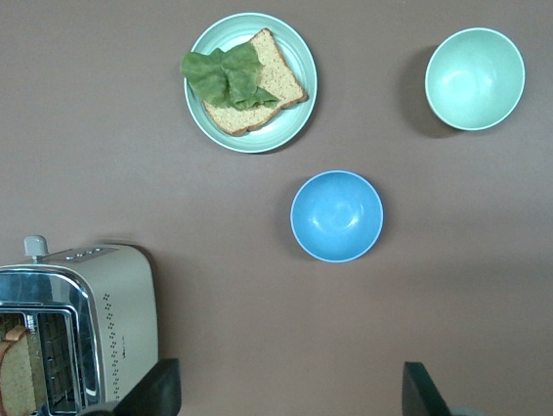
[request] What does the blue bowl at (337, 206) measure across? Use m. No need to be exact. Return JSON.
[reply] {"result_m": 0.14}
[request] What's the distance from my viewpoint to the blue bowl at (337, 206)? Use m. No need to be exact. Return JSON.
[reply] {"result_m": 0.60}
